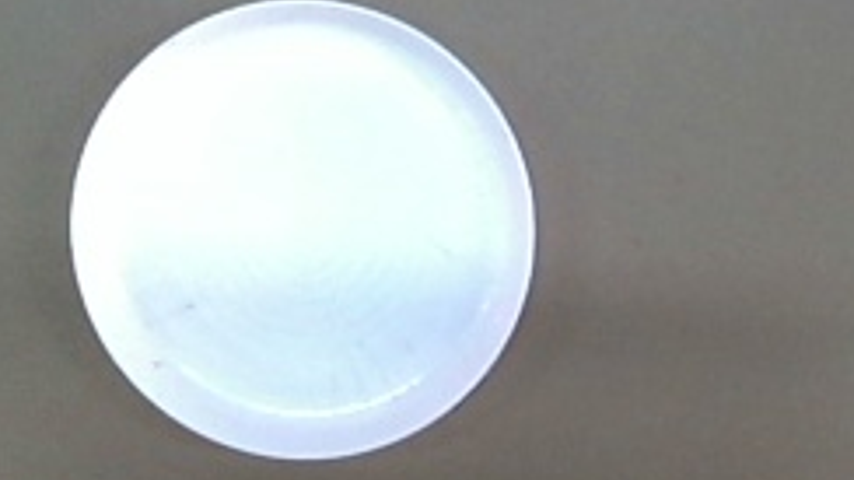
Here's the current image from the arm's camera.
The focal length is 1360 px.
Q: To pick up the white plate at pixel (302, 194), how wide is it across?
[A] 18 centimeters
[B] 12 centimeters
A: [A] 18 centimeters
